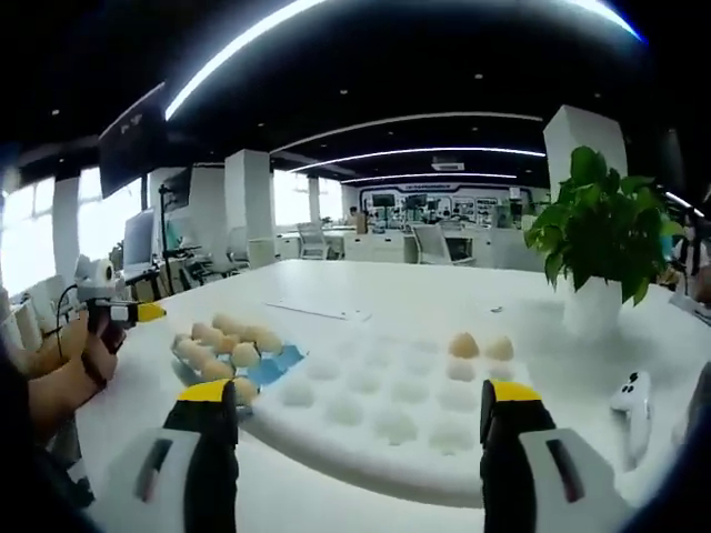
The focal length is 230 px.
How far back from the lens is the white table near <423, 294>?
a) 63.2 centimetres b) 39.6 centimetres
a)
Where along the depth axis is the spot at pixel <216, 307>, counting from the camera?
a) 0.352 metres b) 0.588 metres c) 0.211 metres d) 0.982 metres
b)
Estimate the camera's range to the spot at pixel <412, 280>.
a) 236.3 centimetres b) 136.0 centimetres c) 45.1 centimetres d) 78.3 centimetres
d)
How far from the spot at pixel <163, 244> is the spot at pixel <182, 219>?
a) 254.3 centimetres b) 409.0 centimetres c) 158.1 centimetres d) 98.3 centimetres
a)
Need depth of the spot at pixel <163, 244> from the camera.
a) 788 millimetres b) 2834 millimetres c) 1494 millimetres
c)
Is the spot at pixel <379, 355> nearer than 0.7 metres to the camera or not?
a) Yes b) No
a)
